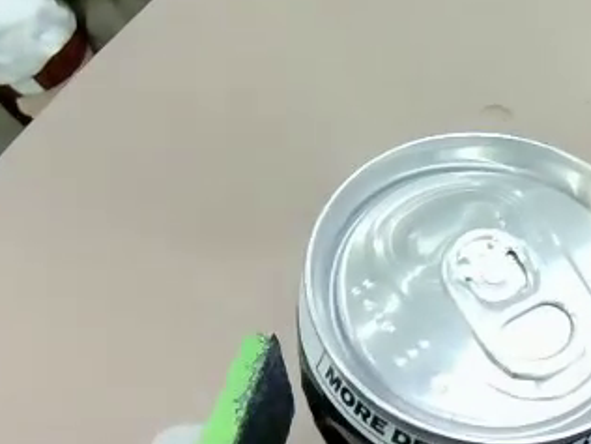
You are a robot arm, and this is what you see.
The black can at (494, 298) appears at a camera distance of 86 millimeters.
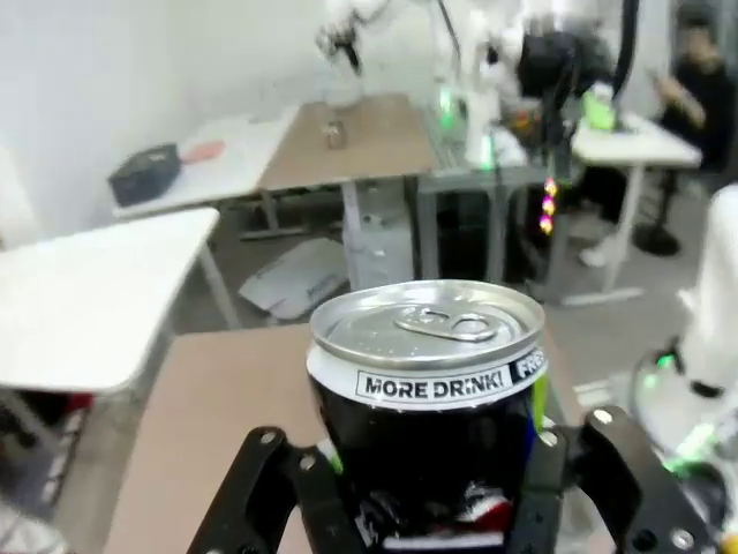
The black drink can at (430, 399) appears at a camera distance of 87 millimeters.
